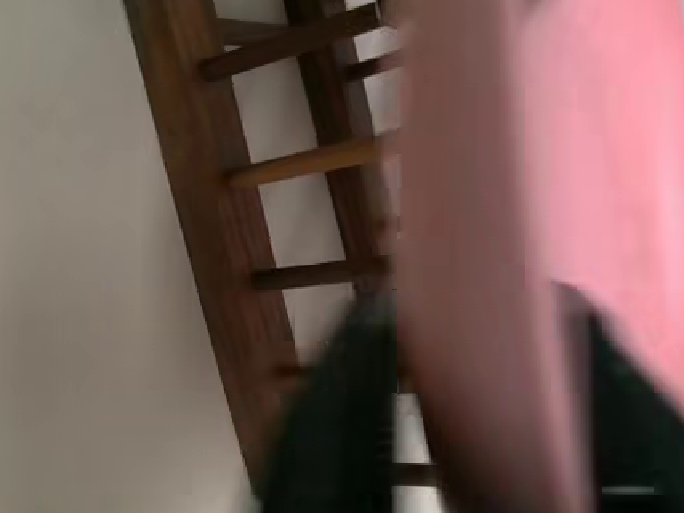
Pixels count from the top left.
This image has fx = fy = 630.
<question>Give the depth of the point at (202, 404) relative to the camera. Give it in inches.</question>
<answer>8.1 inches.</answer>
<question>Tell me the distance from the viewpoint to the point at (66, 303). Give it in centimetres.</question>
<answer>16.8 centimetres.</answer>
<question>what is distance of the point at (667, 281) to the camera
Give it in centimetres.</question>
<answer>21.0 centimetres.</answer>
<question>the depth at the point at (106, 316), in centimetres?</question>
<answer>17.8 centimetres.</answer>
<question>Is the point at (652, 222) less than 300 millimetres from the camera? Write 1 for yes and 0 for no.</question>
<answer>1</answer>
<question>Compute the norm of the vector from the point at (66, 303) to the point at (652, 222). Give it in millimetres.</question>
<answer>185 millimetres.</answer>
